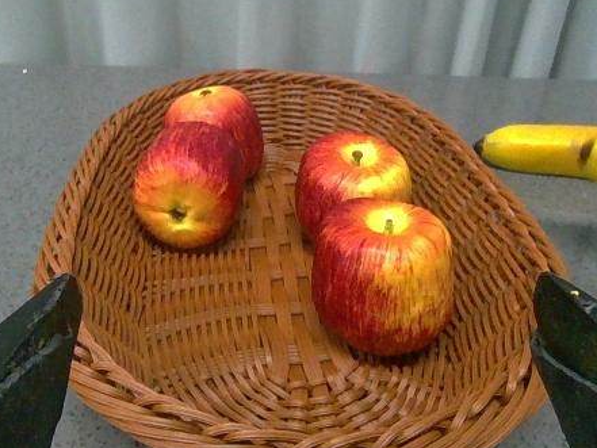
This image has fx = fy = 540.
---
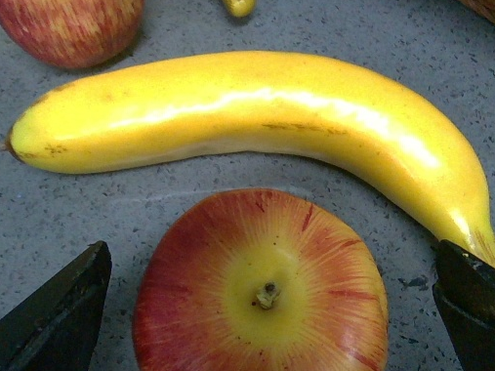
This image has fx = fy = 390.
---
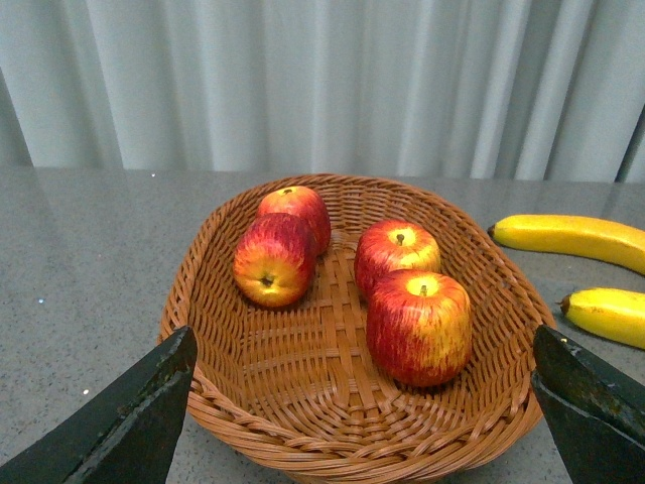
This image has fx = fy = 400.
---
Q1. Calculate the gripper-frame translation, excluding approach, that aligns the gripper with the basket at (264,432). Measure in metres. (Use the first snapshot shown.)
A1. 0.004 to the left, 0.079 down

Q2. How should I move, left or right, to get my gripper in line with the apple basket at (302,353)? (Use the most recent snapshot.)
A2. left

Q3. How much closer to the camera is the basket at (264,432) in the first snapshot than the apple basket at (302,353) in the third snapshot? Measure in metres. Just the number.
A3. 0.128

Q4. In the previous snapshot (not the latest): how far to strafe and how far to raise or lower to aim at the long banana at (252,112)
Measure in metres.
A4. 0.001 to the left, 0.013 up

